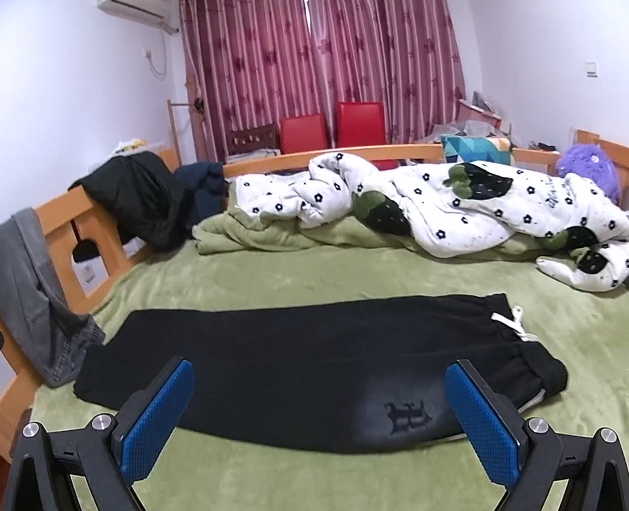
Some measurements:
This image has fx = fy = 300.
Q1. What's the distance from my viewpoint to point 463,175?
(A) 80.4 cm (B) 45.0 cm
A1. (A) 80.4 cm

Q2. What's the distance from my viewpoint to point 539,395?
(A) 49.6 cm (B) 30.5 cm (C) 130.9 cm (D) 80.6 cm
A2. (B) 30.5 cm

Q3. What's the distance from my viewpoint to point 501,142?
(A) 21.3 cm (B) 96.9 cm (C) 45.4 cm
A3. (B) 96.9 cm

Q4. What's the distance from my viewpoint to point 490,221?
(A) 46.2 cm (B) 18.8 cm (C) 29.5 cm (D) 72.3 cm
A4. (D) 72.3 cm

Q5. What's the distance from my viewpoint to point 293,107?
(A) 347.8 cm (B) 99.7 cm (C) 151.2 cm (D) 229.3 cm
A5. (D) 229.3 cm

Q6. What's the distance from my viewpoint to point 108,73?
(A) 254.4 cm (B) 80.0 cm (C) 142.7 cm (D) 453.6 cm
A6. (C) 142.7 cm

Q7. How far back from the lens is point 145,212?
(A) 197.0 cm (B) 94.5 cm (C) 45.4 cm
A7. (B) 94.5 cm

